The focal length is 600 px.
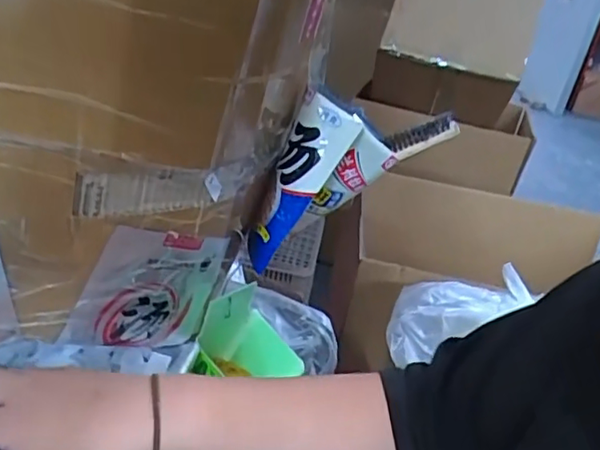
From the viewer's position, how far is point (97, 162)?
37.9 centimetres

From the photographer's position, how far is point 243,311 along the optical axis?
0.61m

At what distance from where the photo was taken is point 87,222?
40.1 cm

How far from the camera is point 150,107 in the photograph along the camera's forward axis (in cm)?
45.7

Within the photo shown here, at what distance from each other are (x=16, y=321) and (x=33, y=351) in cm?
5.6

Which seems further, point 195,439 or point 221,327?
point 221,327

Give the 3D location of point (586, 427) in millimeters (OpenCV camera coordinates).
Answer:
(118, 84, 252)

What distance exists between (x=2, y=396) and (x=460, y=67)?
1.47 m

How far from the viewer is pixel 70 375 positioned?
403mm

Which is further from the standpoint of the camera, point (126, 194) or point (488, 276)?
point (488, 276)

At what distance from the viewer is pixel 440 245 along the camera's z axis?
1.31 m

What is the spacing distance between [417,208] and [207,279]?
2.688 ft

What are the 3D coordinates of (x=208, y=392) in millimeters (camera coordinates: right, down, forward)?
(-63, 115, 407)

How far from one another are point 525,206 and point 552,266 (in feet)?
0.47

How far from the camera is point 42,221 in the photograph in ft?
1.26

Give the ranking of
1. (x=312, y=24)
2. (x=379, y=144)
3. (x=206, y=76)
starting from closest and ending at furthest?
(x=206, y=76)
(x=312, y=24)
(x=379, y=144)

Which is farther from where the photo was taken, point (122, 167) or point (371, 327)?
point (371, 327)

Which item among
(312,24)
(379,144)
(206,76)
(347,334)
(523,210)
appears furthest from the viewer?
(523,210)

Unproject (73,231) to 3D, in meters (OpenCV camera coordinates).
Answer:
(-0.154, 0.004, 0.399)

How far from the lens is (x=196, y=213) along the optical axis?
45.5 centimetres

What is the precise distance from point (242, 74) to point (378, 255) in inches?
35.70

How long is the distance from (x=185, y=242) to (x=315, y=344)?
0.29 meters

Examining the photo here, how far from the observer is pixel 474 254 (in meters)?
1.33
